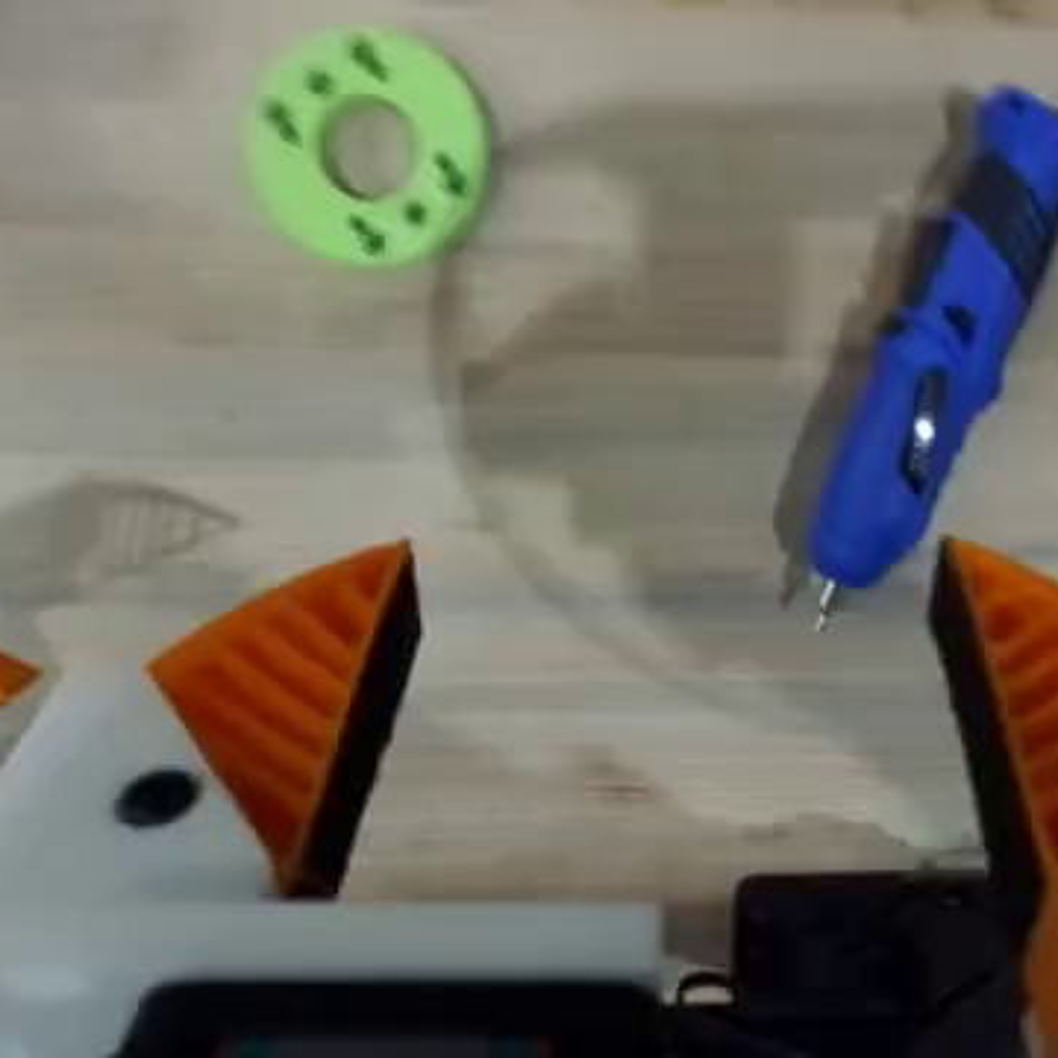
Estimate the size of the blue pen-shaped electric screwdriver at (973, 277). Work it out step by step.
Real size ≈ 19.8 cm
Edge pixels: (849, 589), (1043, 103)
Apparent size = √((1043 − 849)² + (589 − 103)²) = 523 px
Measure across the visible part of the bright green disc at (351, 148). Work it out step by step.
Real size ≈ 8.7 cm
Edge pixels: (248, 148), (486, 148)
Apparent size = 486 − 248 = 238 px
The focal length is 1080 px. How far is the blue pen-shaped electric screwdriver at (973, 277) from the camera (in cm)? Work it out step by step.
Depth = focal length × real size ÷ apparent size = 1080 × 19.8 ÷ 523 = 40.9 cm
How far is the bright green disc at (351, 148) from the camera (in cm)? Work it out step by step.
Depth = focal length × real size ÷ apparent size = 1080 × 8.7 ÷ 238 = 39.5 cm
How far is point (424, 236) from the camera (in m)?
0.408
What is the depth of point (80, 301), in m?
0.424
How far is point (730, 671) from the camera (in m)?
0.480
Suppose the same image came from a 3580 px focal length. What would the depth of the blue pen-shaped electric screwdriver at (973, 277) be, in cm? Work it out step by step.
Depth = focal length × real size ÷ apparent size = 3580 × 19.8 ÷ 523 = 135.5 cm
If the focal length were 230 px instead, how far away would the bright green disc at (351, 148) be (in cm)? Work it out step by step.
Depth = focal length × real size ÷ apparent size = 230 × 8.7 ÷ 238 = 8.4 cm
